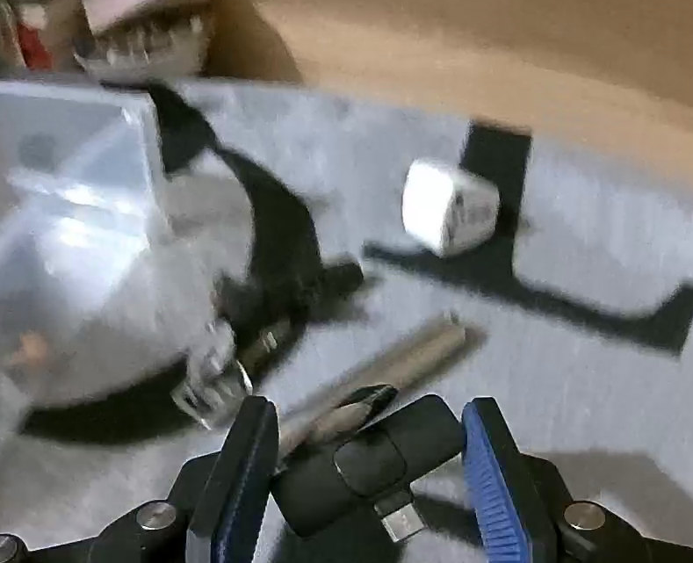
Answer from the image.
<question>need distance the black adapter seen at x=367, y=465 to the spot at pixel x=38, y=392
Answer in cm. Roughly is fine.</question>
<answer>16 centimeters</answer>
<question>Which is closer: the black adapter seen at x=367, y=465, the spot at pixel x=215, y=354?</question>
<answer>the black adapter seen at x=367, y=465</answer>
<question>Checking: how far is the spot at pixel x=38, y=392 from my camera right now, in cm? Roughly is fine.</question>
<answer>20 centimeters</answer>
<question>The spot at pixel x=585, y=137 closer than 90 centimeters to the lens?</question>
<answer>yes</answer>
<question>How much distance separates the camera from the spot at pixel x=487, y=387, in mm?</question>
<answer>209 millimeters</answer>
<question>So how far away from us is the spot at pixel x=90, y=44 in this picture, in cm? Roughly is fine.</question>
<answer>35 centimeters</answer>
